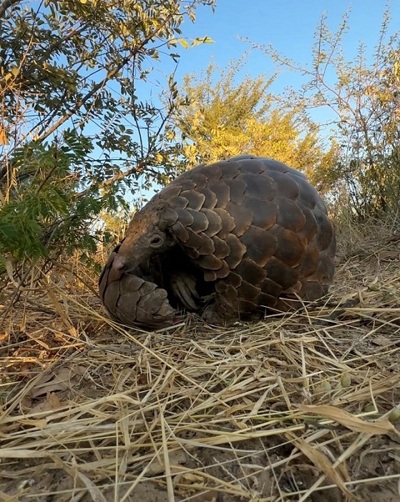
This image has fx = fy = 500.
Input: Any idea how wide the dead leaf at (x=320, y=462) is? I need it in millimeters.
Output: 15 mm
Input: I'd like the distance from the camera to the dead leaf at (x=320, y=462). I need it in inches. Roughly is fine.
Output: 19 in
